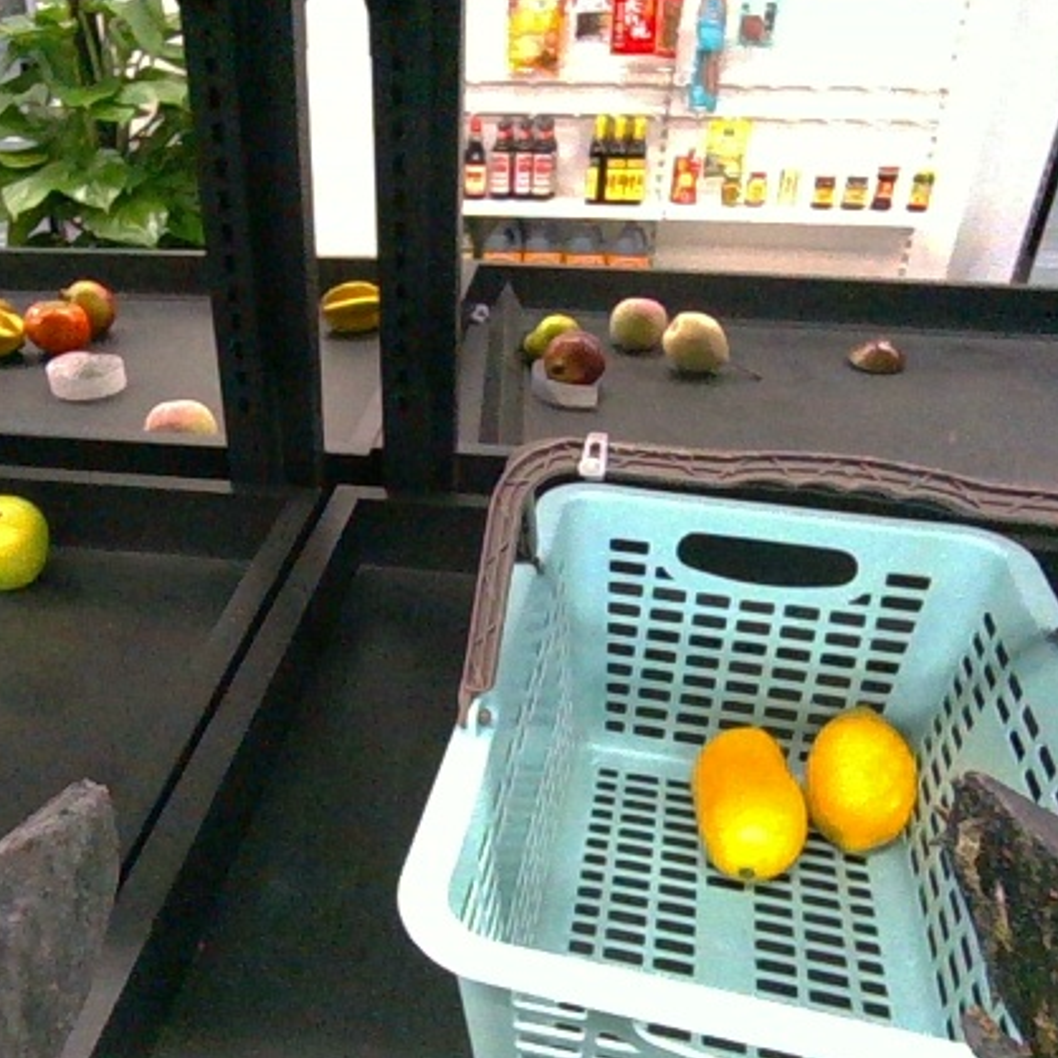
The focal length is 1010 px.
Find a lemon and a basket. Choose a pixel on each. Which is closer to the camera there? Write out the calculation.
Lemon: at (861, 778), depth ≈ 60.3 cm
Basket: at (449, 887), depth ≈ 37.1 cm
Comparison: 37.1 < 60.3
Closer to the camera: basket
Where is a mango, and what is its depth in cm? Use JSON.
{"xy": [747, 803], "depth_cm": 59.3}
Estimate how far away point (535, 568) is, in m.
0.54
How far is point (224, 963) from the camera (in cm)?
56.9
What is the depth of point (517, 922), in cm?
52.9
